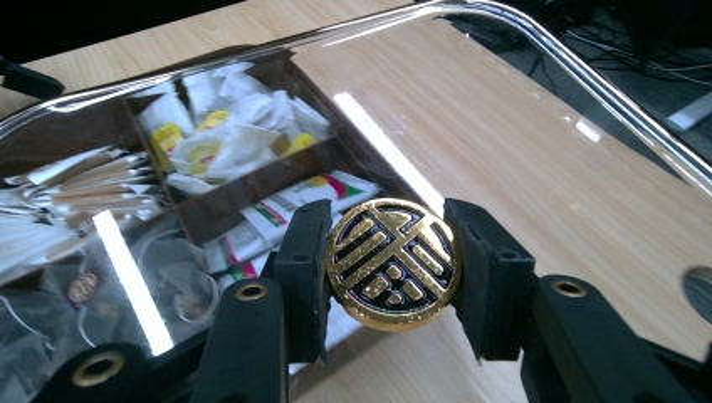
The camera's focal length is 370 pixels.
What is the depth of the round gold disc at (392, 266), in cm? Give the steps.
True size ~ 3.3 cm
Edge pixels: (392, 198), (392, 329)
Size in the image = 329 - 198 = 131 px
Distance = focal length * true size / size in the image = 370 * 3.3 / 131 = 9.3 cm
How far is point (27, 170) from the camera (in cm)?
27.1
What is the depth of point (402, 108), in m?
0.361
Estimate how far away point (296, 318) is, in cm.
7.3
